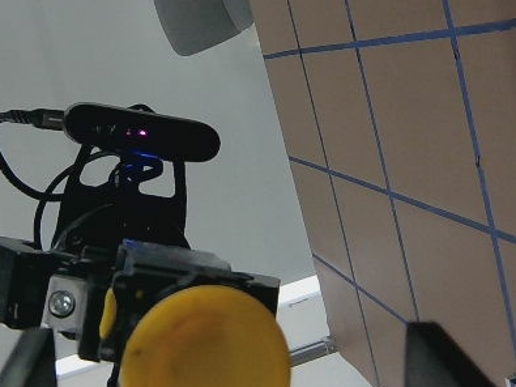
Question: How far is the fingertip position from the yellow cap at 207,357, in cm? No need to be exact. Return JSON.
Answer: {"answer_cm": 2}

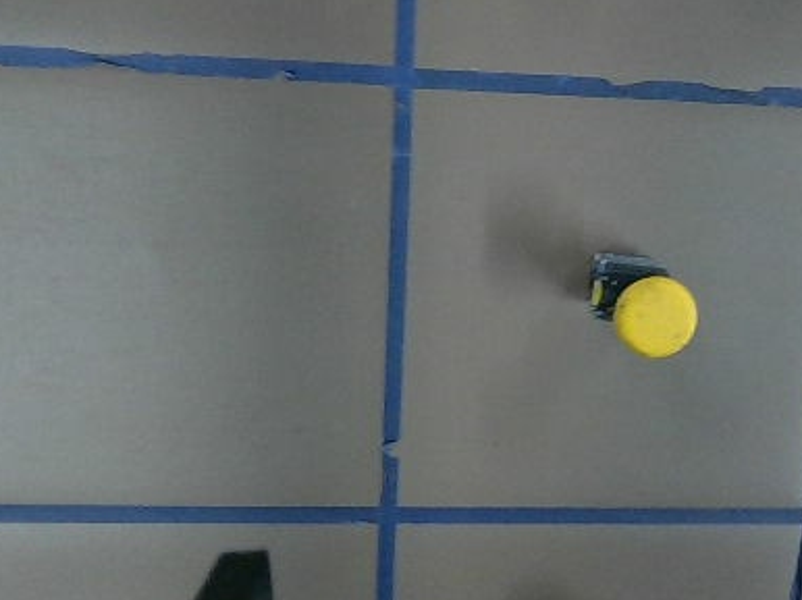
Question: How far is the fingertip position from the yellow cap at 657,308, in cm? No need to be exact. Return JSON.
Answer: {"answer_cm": 29}

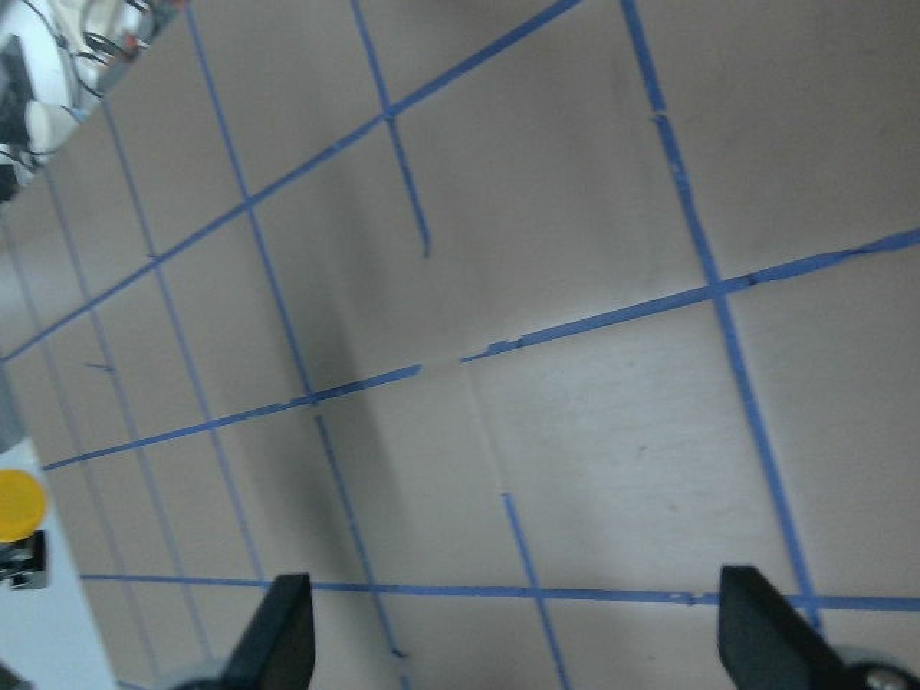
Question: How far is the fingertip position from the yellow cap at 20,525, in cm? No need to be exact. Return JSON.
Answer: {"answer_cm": 36}

